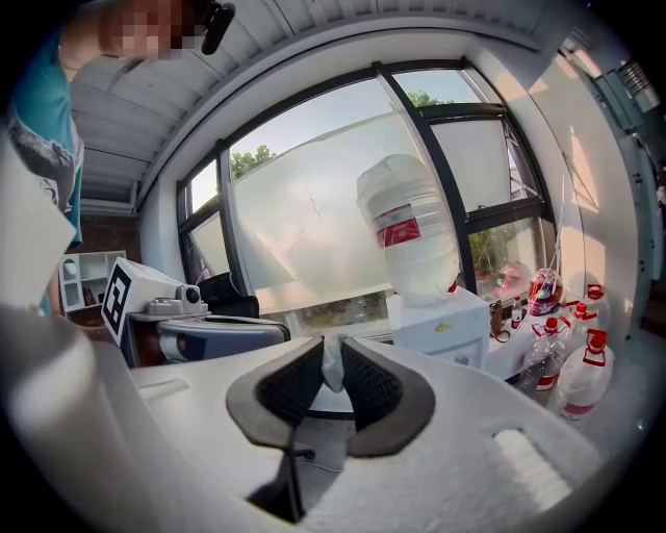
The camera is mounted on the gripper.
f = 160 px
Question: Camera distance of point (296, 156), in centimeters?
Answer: 107.9 cm

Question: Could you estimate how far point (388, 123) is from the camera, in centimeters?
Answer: 87.1 cm

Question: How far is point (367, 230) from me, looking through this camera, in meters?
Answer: 0.995 m

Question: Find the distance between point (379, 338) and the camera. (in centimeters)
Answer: 105.1 cm

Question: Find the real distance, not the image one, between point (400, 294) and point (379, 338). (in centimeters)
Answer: 72.3 cm

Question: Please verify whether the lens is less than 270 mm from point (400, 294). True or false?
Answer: false

